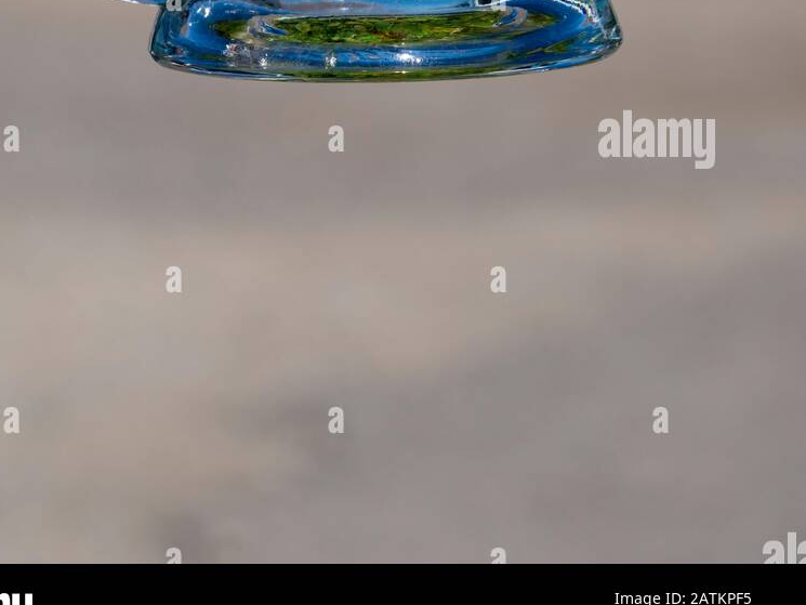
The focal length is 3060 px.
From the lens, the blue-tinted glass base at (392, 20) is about 59.0 cm away.
